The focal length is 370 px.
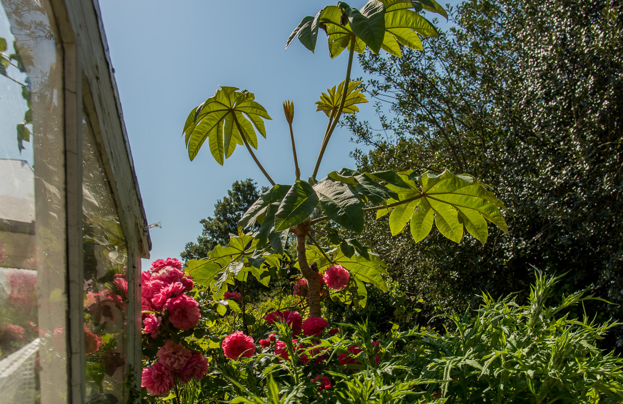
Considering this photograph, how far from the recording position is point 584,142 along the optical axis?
3.68 metres

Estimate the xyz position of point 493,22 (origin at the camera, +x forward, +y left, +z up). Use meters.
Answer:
(5.26, -2.56, 2.52)

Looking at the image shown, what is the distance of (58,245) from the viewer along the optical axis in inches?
23.3

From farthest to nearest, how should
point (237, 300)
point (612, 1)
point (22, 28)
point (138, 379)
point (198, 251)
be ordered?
point (198, 251) > point (612, 1) > point (237, 300) > point (138, 379) > point (22, 28)

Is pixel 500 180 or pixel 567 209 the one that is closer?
pixel 567 209

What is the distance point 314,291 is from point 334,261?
0.27 meters

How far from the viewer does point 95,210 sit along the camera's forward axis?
853 mm

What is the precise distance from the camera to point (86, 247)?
75 cm

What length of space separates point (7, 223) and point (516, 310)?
4.31ft

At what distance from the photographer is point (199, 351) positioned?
6.04ft

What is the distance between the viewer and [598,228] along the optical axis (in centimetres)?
359

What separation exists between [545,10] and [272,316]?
15.5 ft

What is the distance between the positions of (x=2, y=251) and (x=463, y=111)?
5565mm

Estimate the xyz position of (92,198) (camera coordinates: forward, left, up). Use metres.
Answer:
(0.83, 0.49, 0.01)

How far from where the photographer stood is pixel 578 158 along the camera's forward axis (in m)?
3.73

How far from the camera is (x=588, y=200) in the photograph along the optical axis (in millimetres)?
3586

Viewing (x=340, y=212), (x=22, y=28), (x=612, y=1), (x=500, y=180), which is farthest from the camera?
(x=500, y=180)

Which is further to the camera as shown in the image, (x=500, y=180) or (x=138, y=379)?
(x=500, y=180)

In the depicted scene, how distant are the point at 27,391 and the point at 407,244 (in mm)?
5125

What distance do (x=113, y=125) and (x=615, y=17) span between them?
4.47m

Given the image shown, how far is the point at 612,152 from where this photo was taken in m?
3.62

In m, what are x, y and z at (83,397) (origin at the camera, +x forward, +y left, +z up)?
(0.64, 0.39, -0.33)

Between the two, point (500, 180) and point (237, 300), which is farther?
point (500, 180)
